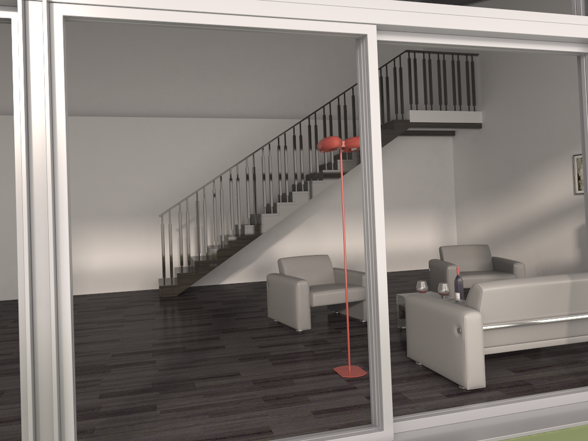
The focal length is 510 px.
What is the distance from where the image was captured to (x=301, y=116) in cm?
1070

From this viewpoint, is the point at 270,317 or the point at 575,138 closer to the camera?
the point at 270,317

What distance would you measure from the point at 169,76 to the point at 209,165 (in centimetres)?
220

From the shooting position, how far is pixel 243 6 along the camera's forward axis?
252 centimetres

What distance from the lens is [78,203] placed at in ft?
28.1

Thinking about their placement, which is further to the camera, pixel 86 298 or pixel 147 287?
pixel 147 287

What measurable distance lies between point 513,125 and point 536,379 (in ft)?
20.1

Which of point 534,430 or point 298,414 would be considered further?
point 298,414

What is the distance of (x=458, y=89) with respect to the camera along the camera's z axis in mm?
9475

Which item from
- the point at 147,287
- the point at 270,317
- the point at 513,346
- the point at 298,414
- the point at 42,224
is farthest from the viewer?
the point at 147,287

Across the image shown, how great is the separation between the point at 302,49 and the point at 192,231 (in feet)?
15.0

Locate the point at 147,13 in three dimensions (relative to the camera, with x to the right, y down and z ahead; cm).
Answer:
(-69, -88, 240)

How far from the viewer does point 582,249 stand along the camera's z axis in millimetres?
7395

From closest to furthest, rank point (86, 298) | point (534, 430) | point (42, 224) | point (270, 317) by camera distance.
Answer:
point (42, 224) < point (534, 430) < point (270, 317) < point (86, 298)

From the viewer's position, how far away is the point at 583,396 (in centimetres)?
309

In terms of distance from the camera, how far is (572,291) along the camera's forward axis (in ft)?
11.8

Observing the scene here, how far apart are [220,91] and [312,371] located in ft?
24.4

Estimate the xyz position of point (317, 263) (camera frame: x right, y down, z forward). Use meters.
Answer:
(0.28, 0.74, 6.02)

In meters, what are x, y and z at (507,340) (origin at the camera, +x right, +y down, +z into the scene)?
(1.50, 0.98, 3.56)

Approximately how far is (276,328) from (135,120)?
5.07m

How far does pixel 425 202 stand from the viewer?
405 inches

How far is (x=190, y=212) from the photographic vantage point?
9.04 m

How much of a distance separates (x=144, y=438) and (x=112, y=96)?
807 cm
